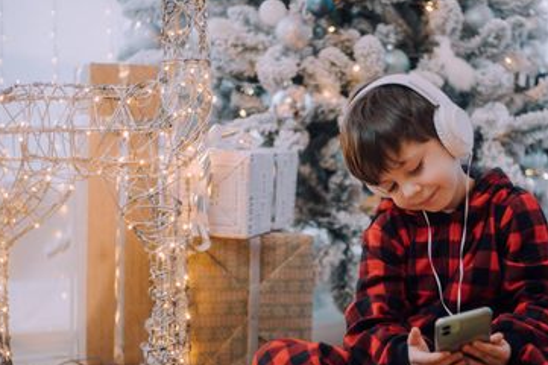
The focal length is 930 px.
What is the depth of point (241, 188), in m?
2.11
